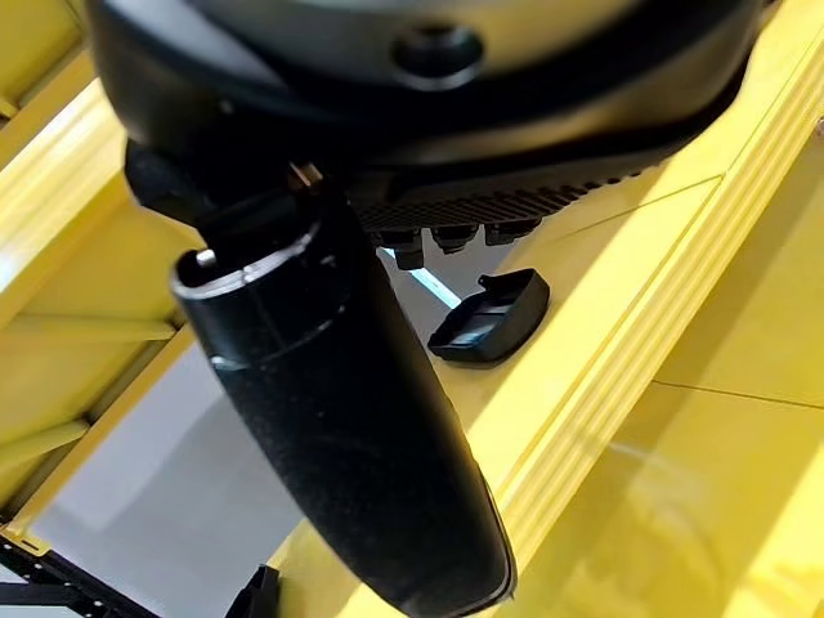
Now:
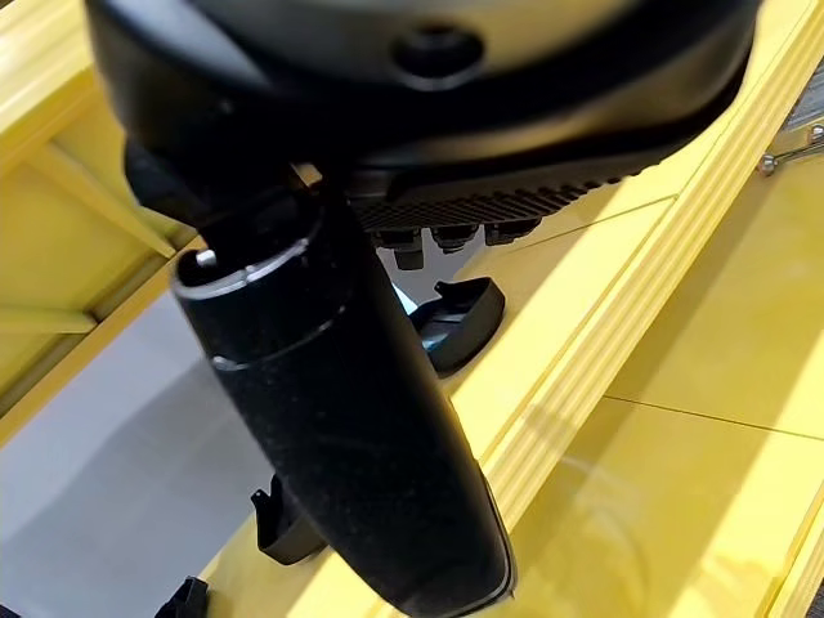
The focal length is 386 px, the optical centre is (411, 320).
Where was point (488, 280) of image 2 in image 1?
[532, 271]
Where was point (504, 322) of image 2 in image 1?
[549, 311]
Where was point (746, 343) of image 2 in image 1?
[811, 320]
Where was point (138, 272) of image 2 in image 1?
hidden
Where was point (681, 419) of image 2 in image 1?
[742, 402]
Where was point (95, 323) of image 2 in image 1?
[175, 330]
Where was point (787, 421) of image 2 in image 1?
out of view
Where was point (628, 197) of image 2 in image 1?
[674, 179]
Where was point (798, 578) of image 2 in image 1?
out of view
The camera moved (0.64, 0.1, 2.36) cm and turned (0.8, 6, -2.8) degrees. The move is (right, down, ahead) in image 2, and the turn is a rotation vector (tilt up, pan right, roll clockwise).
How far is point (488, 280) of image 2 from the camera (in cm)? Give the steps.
Same point in image 1: (532, 271)
Lens distortion: small
With the camera's turn undone = (532, 271) rotated by (-0.8, -6, 2.8) degrees = (491, 283)
Shift in x = 491 - 488 = 3 px, too small to triangulate
Depth ≈ 47.8 cm
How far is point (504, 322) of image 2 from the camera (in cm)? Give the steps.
Same point in image 1: (549, 311)
Lens distortion: small
With the camera's turn undone = (549, 311) rotated by (-0.8, -6, 2.8) degrees = (505, 322)
Shift in x = 505 - 504 = 1 px, too small to triangulate
Depth ≈ 45.1 cm
